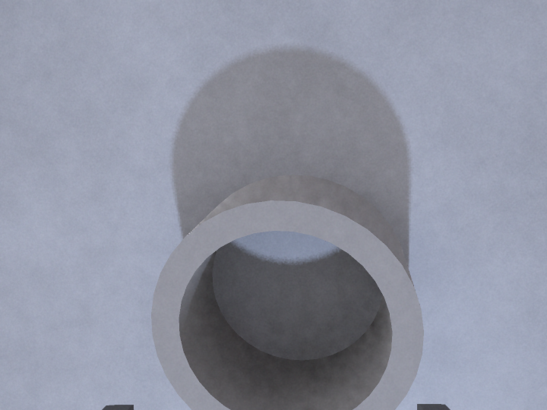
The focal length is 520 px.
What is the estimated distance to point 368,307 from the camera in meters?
0.23

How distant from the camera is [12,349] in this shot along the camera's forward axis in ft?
0.85

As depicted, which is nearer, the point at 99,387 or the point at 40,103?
the point at 40,103

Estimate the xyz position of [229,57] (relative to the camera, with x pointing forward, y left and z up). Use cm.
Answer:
(21.1, 1.8, 6.0)

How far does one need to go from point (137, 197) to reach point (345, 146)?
0.309 feet

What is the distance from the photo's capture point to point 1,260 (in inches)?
9.79

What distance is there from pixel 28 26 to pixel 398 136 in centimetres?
16.2

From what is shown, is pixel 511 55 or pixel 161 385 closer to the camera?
pixel 511 55

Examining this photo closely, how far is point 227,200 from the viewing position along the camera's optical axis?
0.21 meters

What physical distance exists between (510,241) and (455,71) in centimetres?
7.2

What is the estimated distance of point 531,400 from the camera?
0.23 metres

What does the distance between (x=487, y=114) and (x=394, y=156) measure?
38mm

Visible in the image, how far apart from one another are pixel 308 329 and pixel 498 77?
13.2cm

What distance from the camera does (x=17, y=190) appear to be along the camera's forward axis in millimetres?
239

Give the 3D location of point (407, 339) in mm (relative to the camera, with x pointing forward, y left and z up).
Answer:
(178, -46, -46)

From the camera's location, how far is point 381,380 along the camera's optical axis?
183mm

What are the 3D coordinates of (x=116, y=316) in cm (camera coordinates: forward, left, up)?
(24.7, 7.5, -5.3)

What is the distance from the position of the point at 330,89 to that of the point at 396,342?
10.0 centimetres

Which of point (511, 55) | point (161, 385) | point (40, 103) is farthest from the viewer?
point (161, 385)

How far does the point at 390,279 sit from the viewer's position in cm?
17.4

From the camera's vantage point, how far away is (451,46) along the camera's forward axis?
0.20 meters

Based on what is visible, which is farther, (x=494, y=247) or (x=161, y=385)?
(x=161, y=385)

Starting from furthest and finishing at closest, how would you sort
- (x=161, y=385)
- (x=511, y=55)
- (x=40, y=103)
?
(x=161, y=385) → (x=40, y=103) → (x=511, y=55)
